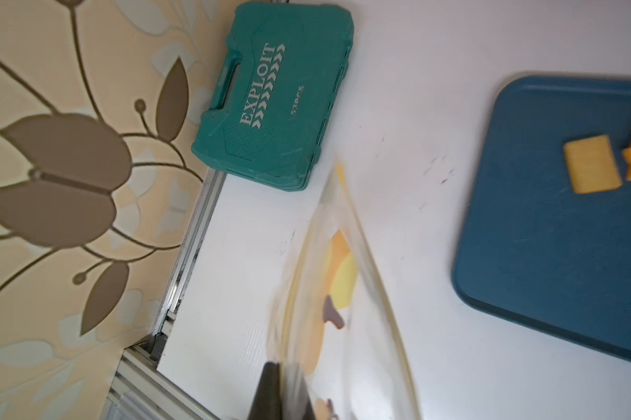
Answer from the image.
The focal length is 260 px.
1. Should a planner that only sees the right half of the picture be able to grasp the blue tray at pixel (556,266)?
Yes.
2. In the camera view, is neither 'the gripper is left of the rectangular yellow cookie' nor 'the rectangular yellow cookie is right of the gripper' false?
Yes.
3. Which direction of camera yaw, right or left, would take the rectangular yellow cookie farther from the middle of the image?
Left.
